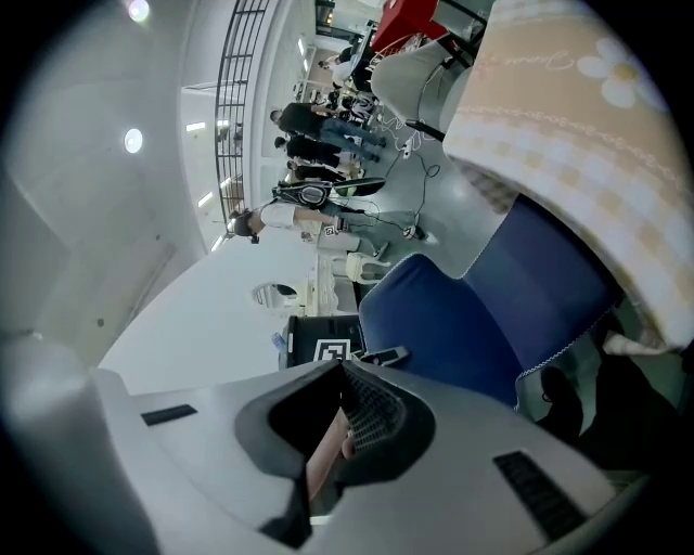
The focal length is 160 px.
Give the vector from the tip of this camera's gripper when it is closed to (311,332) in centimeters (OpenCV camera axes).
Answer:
(-21.0, 31.2, 103.3)

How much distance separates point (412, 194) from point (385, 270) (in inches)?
34.28

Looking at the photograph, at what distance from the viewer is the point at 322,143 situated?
206.4cm

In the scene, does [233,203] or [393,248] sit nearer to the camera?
[393,248]

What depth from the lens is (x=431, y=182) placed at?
1.21 meters

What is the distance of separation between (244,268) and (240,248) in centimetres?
50.5

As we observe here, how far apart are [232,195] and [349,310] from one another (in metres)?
5.03

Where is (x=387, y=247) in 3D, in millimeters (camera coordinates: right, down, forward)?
(541, -401, 1886)

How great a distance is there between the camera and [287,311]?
78.29 inches

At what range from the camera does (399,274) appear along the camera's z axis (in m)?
0.41

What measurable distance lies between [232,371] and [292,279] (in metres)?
1.42

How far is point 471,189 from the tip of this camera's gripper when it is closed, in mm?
1326

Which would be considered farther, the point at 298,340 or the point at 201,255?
the point at 201,255

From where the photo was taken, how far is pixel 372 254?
7.443ft

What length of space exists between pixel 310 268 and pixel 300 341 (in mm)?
1649

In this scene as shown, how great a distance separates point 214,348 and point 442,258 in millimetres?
2353

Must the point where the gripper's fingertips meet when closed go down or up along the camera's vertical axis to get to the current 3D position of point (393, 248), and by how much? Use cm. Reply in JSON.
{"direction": "up", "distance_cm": 42.0}

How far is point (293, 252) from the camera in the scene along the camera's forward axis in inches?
108.54

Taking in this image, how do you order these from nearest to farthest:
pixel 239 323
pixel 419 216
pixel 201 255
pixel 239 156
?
1. pixel 419 216
2. pixel 239 323
3. pixel 239 156
4. pixel 201 255

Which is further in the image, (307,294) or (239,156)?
(239,156)

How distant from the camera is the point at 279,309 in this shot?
1986 mm

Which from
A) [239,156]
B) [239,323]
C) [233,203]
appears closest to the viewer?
[239,323]

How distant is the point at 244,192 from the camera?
3.90 meters

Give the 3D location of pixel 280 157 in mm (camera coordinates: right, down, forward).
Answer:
(-1623, -3263, 3575)

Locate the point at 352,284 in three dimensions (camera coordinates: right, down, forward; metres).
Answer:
(0.169, 0.049, 2.544)

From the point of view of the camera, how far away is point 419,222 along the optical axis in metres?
1.38

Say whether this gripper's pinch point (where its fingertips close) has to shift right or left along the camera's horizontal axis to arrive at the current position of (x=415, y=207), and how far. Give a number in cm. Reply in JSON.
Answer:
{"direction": "right", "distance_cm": 71.4}
